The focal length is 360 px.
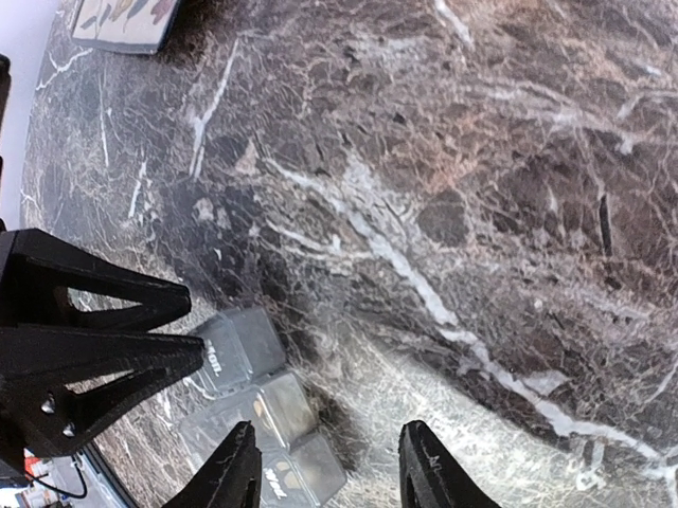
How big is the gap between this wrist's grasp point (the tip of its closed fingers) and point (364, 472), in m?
0.053

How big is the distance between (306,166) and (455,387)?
93mm

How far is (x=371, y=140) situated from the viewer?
11.6cm

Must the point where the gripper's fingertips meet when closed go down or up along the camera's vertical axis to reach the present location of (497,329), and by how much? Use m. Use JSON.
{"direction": "up", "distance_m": 0.029}

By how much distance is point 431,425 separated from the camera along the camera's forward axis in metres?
0.113

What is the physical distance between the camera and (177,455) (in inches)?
8.24

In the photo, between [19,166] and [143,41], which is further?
[19,166]

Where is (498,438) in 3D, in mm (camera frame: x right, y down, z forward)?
(56, 61, 100)

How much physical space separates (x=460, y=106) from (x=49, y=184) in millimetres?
418

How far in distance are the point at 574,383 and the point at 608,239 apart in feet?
0.142

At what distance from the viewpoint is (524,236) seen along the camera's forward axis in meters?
0.093

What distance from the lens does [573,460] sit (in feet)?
0.281

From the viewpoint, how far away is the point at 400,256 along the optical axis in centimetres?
11.5

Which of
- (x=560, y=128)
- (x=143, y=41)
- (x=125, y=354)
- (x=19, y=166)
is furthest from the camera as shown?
(x=19, y=166)

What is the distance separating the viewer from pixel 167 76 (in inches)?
6.96

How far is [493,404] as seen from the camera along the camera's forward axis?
0.331ft

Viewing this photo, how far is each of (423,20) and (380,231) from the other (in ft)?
0.242

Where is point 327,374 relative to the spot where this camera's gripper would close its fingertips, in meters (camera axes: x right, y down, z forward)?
(-0.001, -0.006, 0.040)

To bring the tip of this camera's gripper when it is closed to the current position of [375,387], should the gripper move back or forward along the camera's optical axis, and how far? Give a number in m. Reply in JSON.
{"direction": "forward", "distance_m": 0.030}

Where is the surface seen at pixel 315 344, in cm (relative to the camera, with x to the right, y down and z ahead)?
(-0.5, 3.4, 13.6)

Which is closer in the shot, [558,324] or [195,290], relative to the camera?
[558,324]

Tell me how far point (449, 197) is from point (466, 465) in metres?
0.092

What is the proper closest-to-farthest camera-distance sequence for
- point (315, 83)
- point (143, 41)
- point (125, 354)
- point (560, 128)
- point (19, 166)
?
point (560, 128), point (125, 354), point (315, 83), point (143, 41), point (19, 166)

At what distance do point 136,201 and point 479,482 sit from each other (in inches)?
8.95

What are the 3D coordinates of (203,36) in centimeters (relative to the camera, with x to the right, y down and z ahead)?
(-6.5, -11.4, 15.8)

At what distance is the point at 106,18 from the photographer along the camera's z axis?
7.95 inches

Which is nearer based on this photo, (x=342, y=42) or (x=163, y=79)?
(x=342, y=42)
